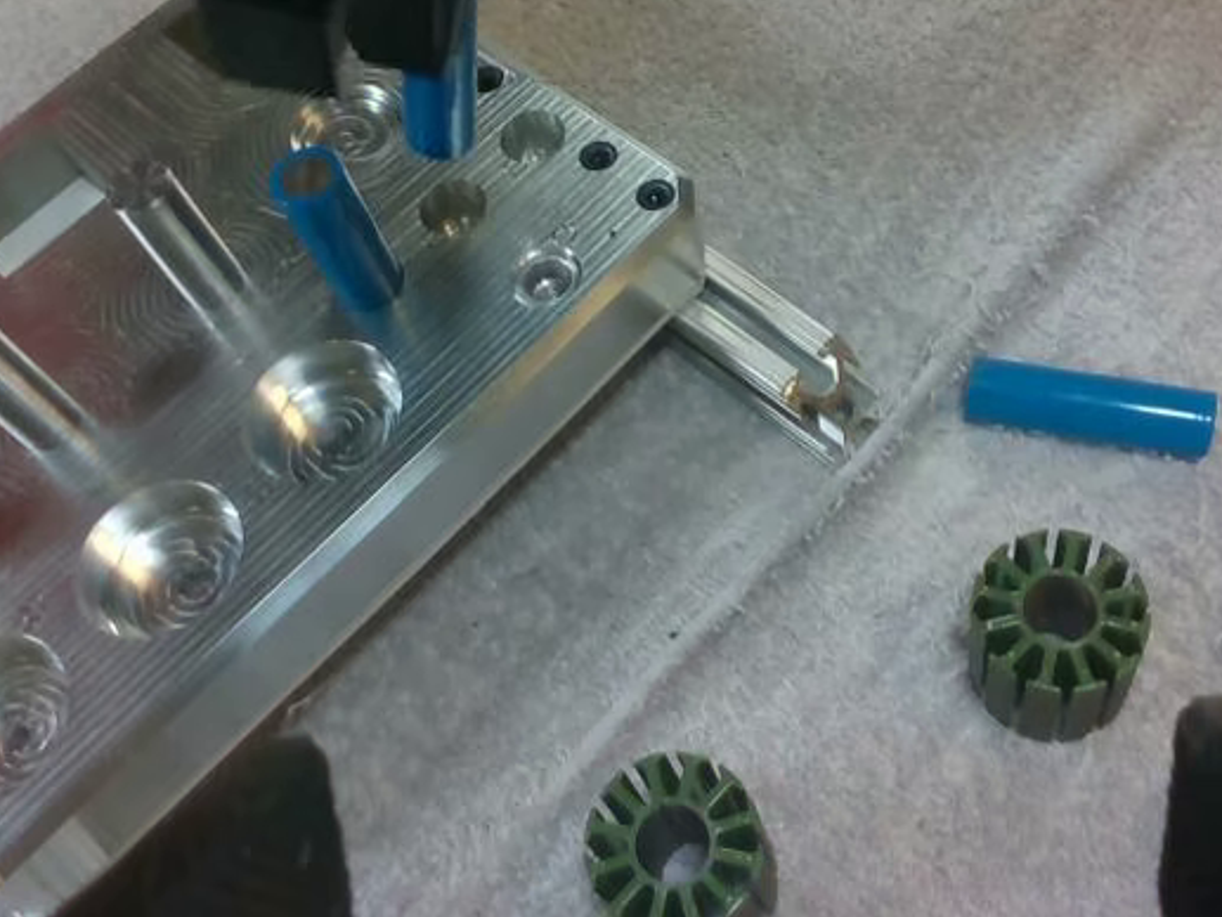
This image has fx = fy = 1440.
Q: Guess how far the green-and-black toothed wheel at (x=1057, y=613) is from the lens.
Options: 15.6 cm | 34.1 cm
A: 34.1 cm
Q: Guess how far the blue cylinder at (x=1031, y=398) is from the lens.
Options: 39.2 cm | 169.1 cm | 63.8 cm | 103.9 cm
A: 39.2 cm
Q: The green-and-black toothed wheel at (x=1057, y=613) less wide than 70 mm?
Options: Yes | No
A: Yes
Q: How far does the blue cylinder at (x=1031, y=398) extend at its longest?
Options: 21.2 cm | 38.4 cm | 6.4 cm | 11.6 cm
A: 6.4 cm
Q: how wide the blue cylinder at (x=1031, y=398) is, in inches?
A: 0.7 in.
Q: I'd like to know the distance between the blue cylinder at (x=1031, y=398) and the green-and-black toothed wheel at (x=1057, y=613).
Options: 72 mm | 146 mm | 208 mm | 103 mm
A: 72 mm
